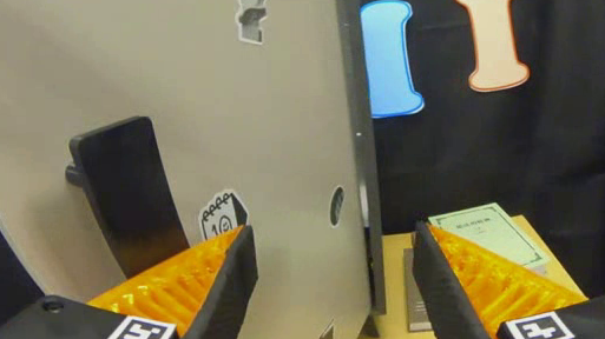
**Question:** Say which is more distant from the camera: the point at (366, 34) or the point at (547, 317). Use a full sentence.
**Answer:** In this photo, of the point at (366, 34) and the point at (547, 317), the more distant one is the point at (366, 34).

**Question:** Is the point at (86, 102) or the point at (497, 72) the nearer one? Use a full sentence.
**Answer:** Of the point at (86, 102) and the point at (497, 72), the shallower in depth is the point at (86, 102).

**Question:** The point at (544, 227) and the point at (526, 251): which of them is farther from the lens? Use a full sentence.
**Answer:** Comparing the point at (544, 227) with the point at (526, 251), the object at greater depth is the point at (544, 227).

**Question:** Estimate the distance that separates the point at (86, 102) and the point at (497, 72). [mm] Use a full sentence.
**Answer:** Between the point at (86, 102) and the point at (497, 72), the distance is 869 mm.

**Question:** Calculate the distance from the point at (526, 251) to the point at (544, 227). [mm] Use a full sentence.
**Answer:** The point at (544, 227) lies at a distance from the point at (526, 251) of about 398 mm.

**Question:** Work out how far the point at (366, 34) is from the point at (383, 84). [mm] Use a full sentence.
**Answer:** The distance of the point at (366, 34) from the point at (383, 84) is about 129 mm.

